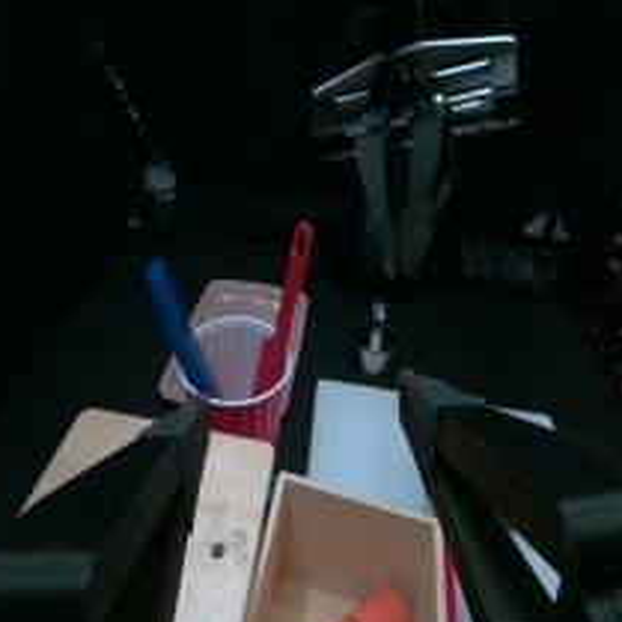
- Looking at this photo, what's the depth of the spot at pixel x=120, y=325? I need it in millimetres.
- 608 millimetres.
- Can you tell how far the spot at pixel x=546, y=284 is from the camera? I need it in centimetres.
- 75.5 centimetres.
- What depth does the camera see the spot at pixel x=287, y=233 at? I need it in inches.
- 32.2 inches.
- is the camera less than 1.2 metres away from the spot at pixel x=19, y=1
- Yes.
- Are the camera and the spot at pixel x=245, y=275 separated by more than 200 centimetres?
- No.
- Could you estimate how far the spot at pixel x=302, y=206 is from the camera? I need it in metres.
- 0.893 metres.
